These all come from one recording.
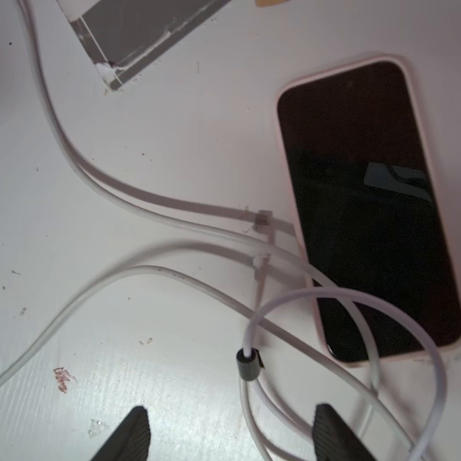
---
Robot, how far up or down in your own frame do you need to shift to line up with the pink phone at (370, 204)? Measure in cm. Move 4.0 centimeters up.
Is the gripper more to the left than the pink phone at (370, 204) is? Yes
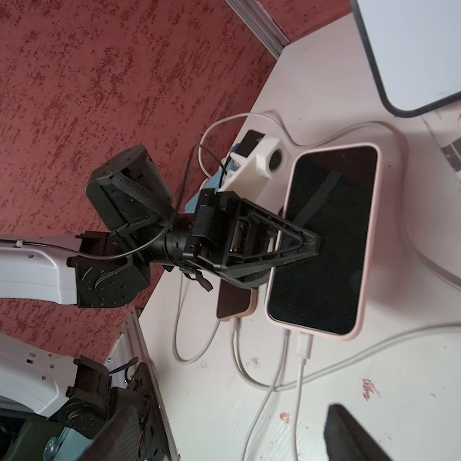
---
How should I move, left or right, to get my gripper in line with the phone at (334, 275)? right
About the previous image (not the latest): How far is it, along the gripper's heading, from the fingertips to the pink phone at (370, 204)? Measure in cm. Estimated 9.3 centimeters.
